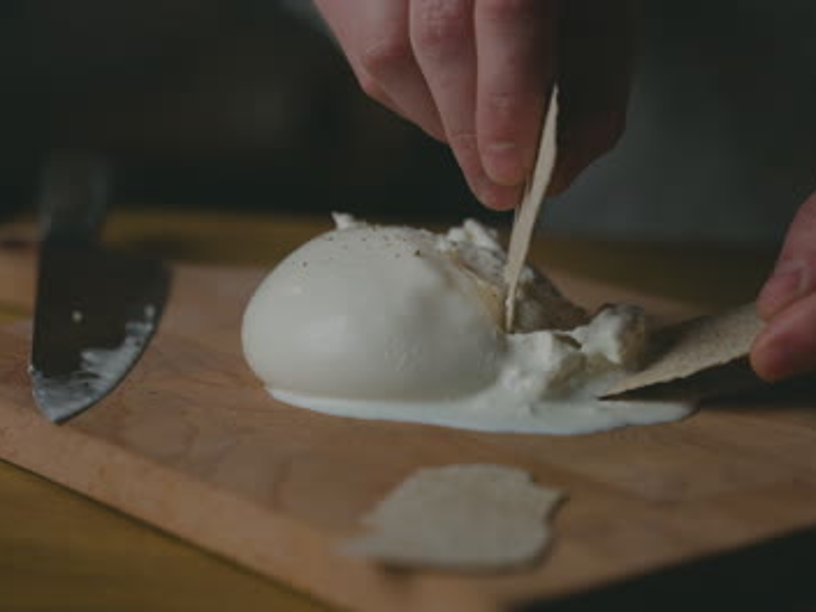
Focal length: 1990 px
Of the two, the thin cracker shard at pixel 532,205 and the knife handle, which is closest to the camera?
thin cracker shard
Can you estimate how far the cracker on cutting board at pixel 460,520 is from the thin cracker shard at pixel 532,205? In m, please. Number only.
0.175
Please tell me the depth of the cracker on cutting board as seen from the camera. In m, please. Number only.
0.584
